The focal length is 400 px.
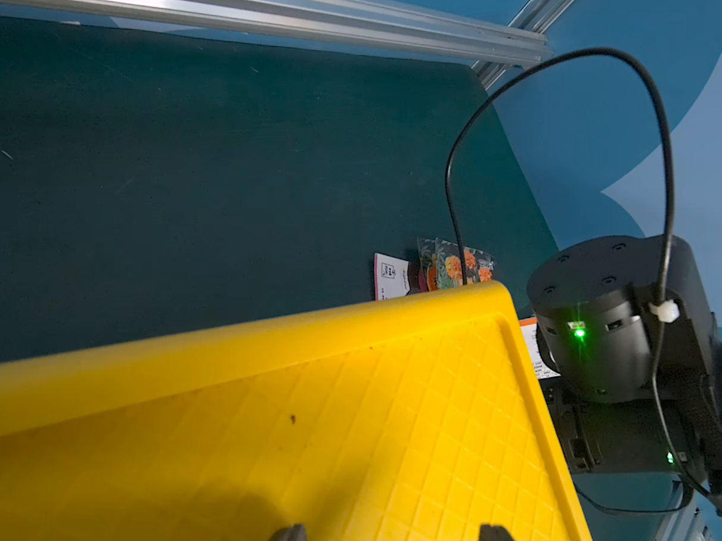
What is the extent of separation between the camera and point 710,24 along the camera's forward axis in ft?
1.495

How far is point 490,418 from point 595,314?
0.071 m

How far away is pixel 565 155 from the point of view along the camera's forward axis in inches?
23.86

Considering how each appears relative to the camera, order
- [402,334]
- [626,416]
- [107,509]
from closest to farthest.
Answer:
[107,509]
[402,334]
[626,416]

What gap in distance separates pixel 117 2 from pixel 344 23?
0.625ft

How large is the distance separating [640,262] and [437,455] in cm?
12.6

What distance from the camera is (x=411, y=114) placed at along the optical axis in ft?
1.633

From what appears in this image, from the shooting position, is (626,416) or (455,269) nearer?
(626,416)

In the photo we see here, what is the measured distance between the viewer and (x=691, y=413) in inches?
6.35

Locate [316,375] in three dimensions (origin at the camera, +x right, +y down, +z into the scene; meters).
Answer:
(-0.012, 0.028, 0.111)

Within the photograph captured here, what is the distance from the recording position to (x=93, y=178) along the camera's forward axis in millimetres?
300

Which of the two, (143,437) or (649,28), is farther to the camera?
(649,28)

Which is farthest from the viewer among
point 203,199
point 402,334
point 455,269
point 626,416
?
point 455,269

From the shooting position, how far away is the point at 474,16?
1.775 feet

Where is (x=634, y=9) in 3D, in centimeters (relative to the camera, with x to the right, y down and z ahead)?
(35.3, -31.2, 50.9)

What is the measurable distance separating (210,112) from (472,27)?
0.334 m

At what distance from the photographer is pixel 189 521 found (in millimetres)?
87

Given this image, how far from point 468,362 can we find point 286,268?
0.235m

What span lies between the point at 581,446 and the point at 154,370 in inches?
8.56

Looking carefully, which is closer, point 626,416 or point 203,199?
point 626,416

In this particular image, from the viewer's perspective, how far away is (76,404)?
0.271 feet

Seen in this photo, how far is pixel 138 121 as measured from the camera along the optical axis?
32.9 cm

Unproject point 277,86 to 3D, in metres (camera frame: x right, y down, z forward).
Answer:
(-0.079, -0.165, 0.409)
